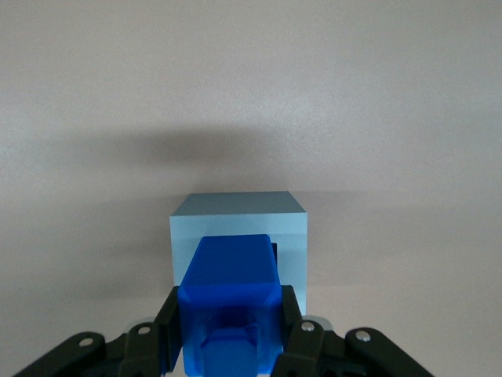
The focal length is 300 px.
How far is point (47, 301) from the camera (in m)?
0.28
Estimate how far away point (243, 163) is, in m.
0.27
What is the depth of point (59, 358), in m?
0.09
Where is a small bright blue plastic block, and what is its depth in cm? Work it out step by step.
Location: (230, 290)
Endpoints: (180, 305), (281, 305)
Apparent size = 281 - 180 = 101 px
Actual size ≈ 4.3 cm
Distance = focal length × actual size / apparent size = 300 × 4.3 / 101 = 12.8 cm
